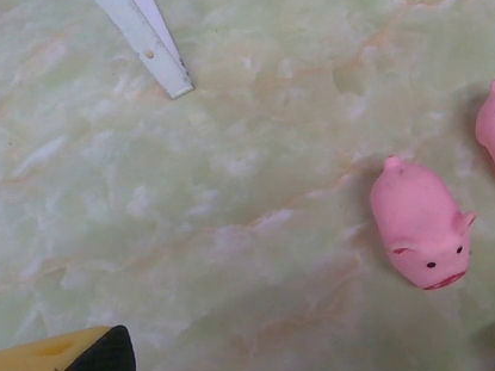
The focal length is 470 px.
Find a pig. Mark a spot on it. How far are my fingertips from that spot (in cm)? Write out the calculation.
Where the fingertips would meet: at (317, 322), depth: about 9.5 cm
Pig: at (422, 226), depth: about 16.3 cm
Ahead = object depth - fingertip depth = 16.3 - 9.5 = 6.8 cm
Right of the fingertips: about 3.7 cm
Down from the fingertips: about -1.2 cm
Distance = sqrt(ahead^2 + right^2 + down^2) = sqrt(6.8^2 + 3.7^2 + (-1.2)^2) = 7.8 cm
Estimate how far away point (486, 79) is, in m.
0.21
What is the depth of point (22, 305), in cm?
20.0
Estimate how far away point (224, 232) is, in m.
0.20
